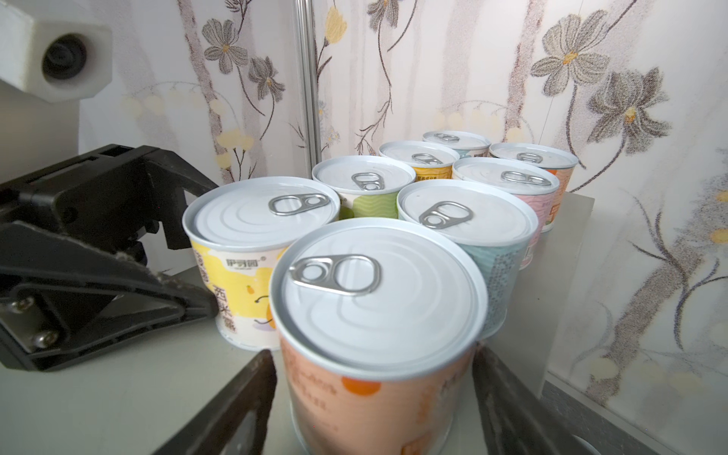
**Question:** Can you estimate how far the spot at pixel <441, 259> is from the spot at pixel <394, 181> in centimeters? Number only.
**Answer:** 9.0

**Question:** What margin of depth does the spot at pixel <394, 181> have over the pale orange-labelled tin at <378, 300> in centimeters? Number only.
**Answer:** 9.7

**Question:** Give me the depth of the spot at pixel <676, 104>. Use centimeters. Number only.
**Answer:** 32.3

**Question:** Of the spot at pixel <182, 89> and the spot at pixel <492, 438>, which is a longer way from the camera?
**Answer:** spot at pixel <182, 89>

